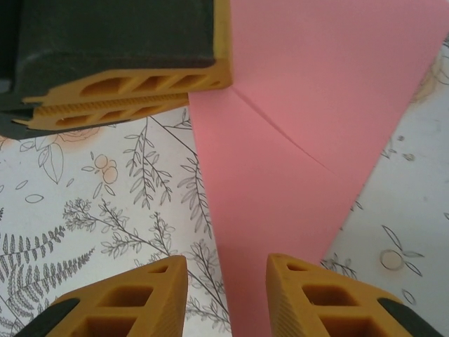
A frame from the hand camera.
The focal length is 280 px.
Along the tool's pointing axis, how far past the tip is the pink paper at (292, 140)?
5.3 cm
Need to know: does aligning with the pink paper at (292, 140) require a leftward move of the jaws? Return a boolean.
False
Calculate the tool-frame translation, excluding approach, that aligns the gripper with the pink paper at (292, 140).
Right: 3.1 cm / up: 2.6 cm
